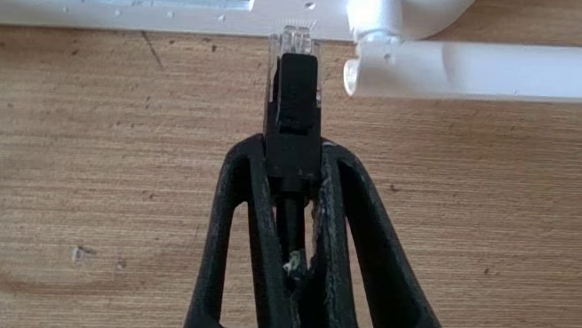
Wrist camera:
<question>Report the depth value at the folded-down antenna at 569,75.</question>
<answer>From the look of it, the folded-down antenna at 569,75 is 0.158 m from the camera.</answer>
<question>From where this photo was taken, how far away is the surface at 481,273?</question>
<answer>From the look of it, the surface at 481,273 is 0.166 m from the camera.</answer>
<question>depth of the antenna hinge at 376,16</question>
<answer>The camera is separated from the antenna hinge at 376,16 by 0.149 m.</answer>
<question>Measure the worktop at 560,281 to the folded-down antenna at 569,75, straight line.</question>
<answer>The worktop at 560,281 and the folded-down antenna at 569,75 sit about 0.058 m from each other.</answer>
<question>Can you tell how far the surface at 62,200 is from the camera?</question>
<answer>The surface at 62,200 is at a depth of 0.149 m.</answer>
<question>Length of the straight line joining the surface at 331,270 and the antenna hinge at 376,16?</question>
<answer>The estimated distance from the antenna hinge at 376,16 to the surface at 331,270 is 0.079 m.</answer>
